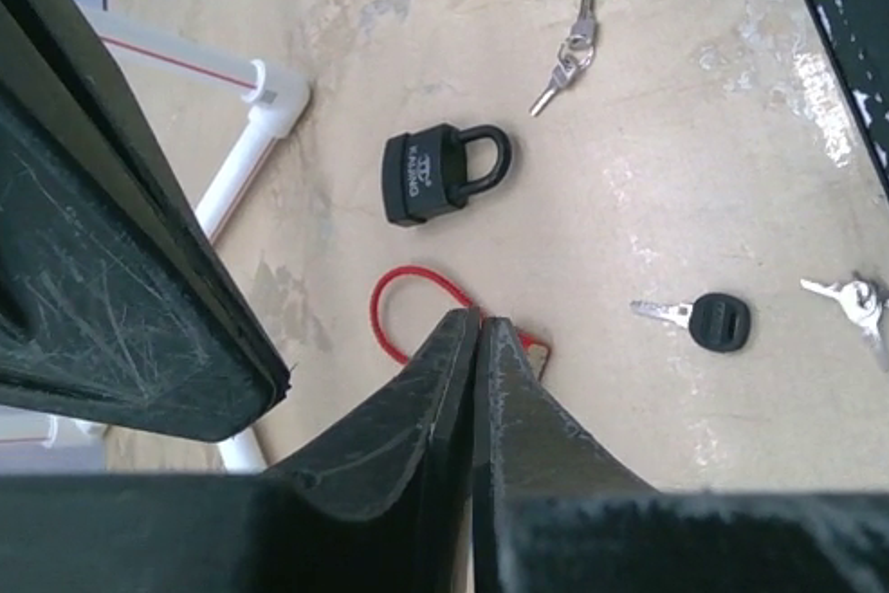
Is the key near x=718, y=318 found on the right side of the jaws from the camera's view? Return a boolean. True
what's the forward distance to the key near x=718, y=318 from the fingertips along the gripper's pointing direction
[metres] 0.115 metres.
